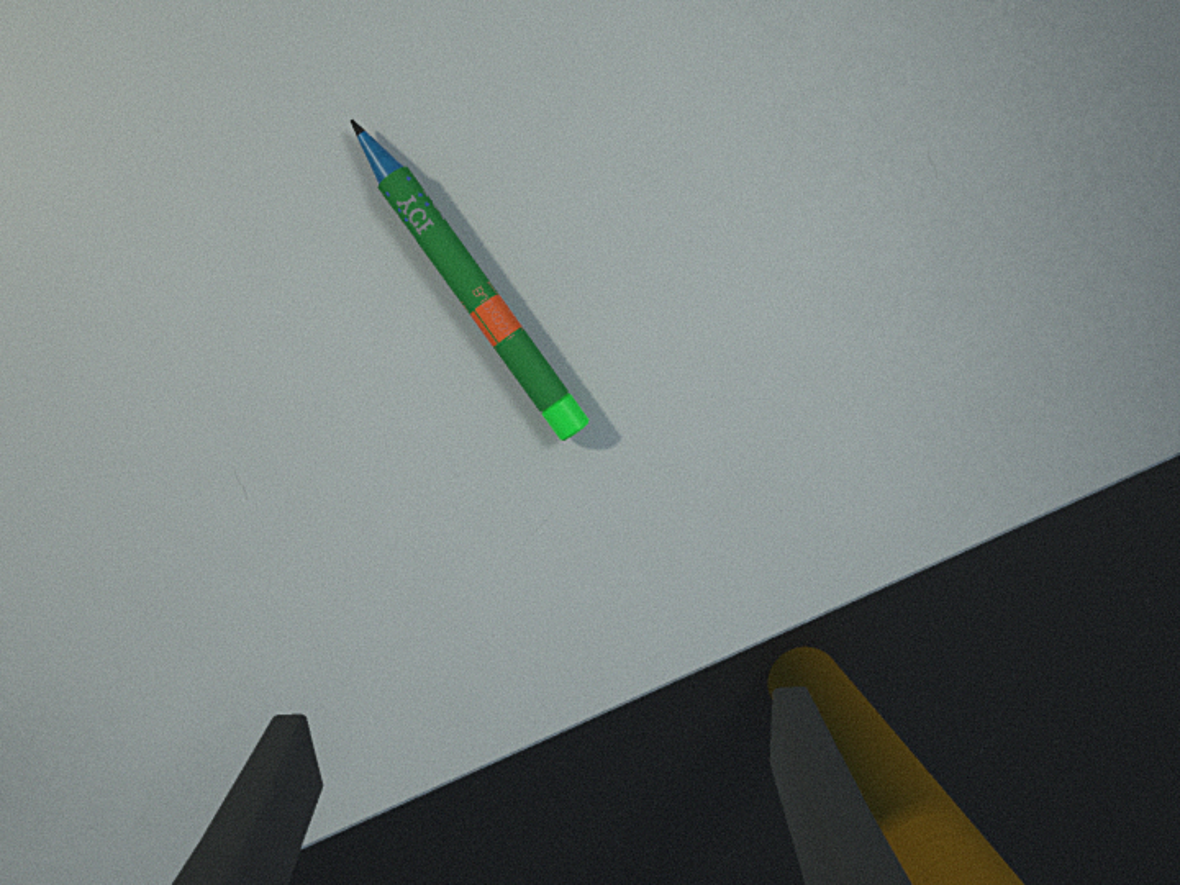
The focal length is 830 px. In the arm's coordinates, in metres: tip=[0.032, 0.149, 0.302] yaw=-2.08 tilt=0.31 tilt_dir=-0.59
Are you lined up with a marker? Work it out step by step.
Marker: pixel (472, 289)
Spot straight below the gripper: (559, 495)
Error right in the image ≈ -0.026 m
Error up in the image ≈ 0.080 m
Image right, in the arm's axes = (cos(yaw), sin(yaw)) = (cos(-2.08), sin(-2.08)) = (-0.487, -0.873)
Image up, in the arm's axes = (-sin(yaw), cos(yaw)) = (0.873, -0.487)
Move = error right × image right + error up × image up = -0.026 × (-0.487, -0.873) + 0.080 × (0.873, -0.487) = (0.083, -0.016) m
Target = tip + move = (0.032, 0.149) + (0.083, -0.016) = (0.115, 0.133) m
Distance to move = √(0.083² + (-0.016)²) = 0.085 m
Lined up (within 0.02 m)? 0.085 ≥ 0.02, so no
